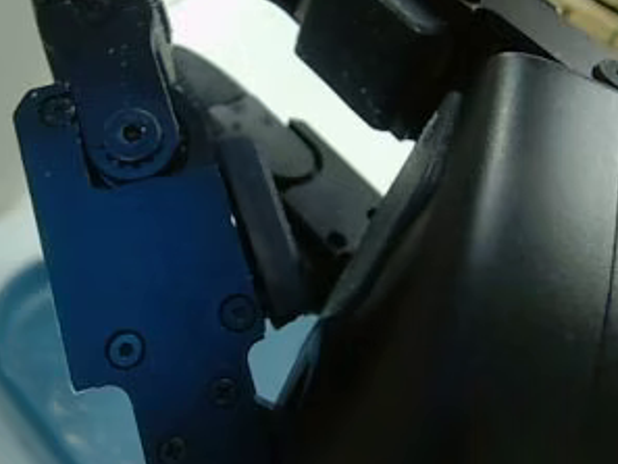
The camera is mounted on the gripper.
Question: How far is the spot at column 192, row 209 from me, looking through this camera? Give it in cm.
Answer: ~7.6 cm.

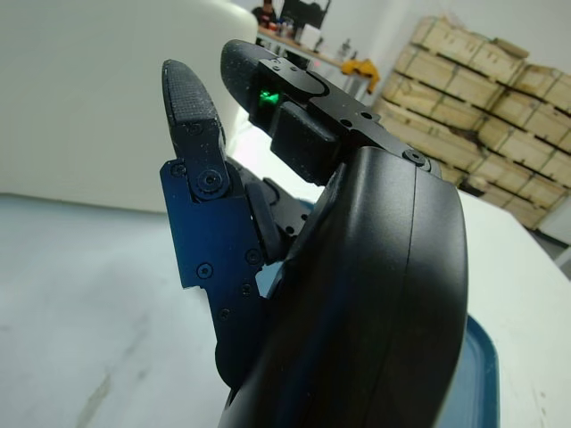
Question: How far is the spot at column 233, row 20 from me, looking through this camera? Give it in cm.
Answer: ~16.3 cm.

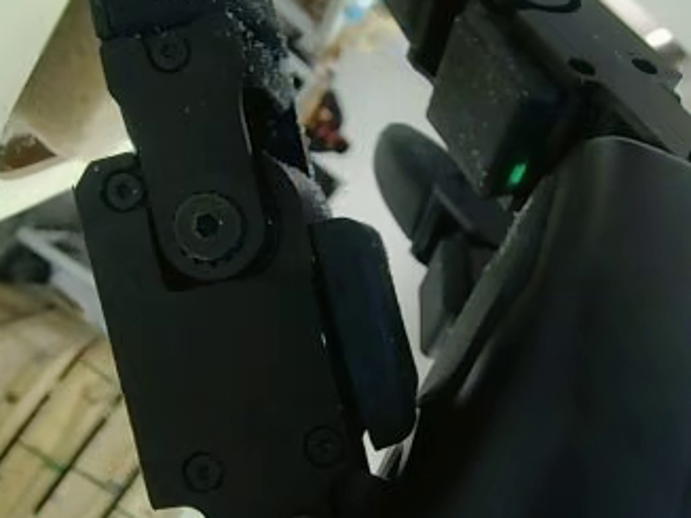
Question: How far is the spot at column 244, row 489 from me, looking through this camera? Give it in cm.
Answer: ~7.3 cm.

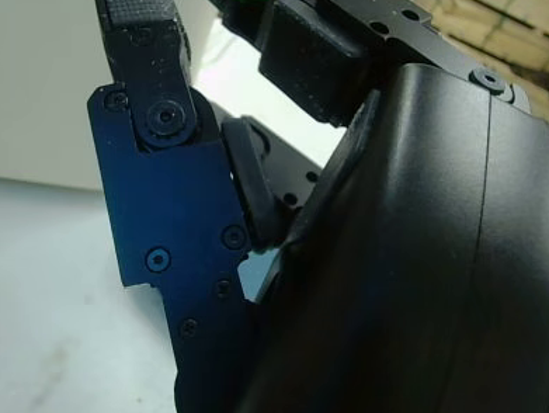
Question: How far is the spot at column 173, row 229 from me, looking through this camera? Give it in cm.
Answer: ~7.5 cm.

